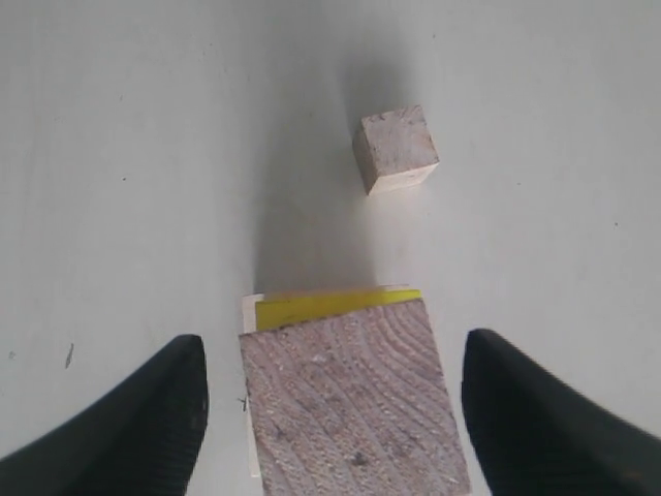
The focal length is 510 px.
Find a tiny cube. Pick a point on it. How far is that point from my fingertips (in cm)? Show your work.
Where the fingertips would meet: at (335, 372), depth ≈ 12.0 cm
Tiny cube: at (396, 154), depth ≈ 30.3 cm
Forward = object depth − fingertip depth = 30.3 − 12.0 = 18.3 cm
Right of the fingertips ≈ 3.9 cm
Down from the fingertips ≈ -7.8 cm
Total distance = √(forward² + right² + down²) = √(18.3² + 3.9² + (-7.8)²) = 20.3 cm
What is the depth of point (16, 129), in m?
0.331
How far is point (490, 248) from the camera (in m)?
0.338
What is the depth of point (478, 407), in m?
0.083
